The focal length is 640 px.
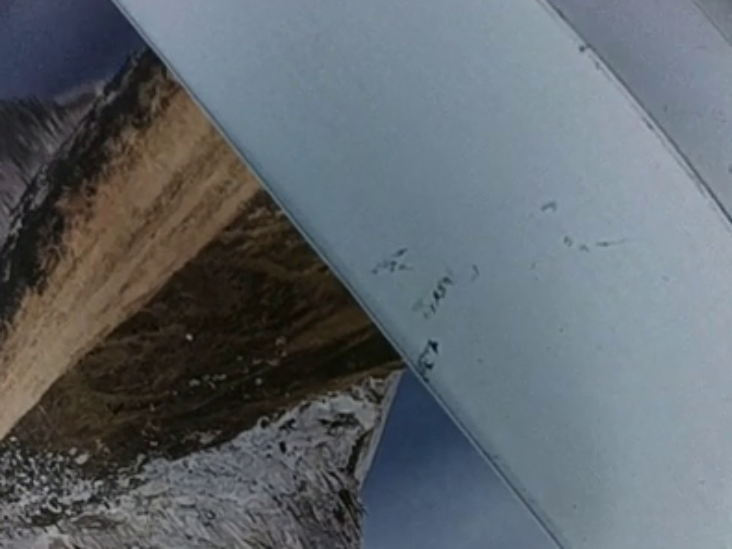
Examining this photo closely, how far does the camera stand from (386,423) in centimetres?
10.2

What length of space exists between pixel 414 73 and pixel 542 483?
0.07 m

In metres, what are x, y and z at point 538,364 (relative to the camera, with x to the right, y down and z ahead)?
(0.026, 0.013, 0.092)

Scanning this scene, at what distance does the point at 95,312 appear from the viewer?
0.376 ft

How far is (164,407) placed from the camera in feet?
0.38

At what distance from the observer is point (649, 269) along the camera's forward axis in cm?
8.4

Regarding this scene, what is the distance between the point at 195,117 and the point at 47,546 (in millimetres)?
117

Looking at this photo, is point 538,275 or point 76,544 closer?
point 538,275

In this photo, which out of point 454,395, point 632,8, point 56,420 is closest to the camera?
point 632,8

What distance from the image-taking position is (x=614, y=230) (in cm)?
8.4

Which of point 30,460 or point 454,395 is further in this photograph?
point 30,460

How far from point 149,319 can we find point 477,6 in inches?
3.01

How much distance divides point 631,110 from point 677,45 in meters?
0.01

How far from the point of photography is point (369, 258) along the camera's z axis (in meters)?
0.10

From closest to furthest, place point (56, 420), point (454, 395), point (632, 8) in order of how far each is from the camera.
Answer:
point (632, 8) < point (454, 395) < point (56, 420)

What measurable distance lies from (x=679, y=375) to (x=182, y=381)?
0.08m

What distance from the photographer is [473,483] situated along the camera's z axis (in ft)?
0.33

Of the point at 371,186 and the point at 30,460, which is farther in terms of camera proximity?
the point at 30,460

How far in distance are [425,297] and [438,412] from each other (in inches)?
0.74

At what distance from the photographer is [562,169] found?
8.4cm

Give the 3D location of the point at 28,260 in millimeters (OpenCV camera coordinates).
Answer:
(-68, -4, 117)

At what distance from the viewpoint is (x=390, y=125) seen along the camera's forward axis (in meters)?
0.09

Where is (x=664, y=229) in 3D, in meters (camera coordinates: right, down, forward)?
(0.041, -0.007, 0.082)
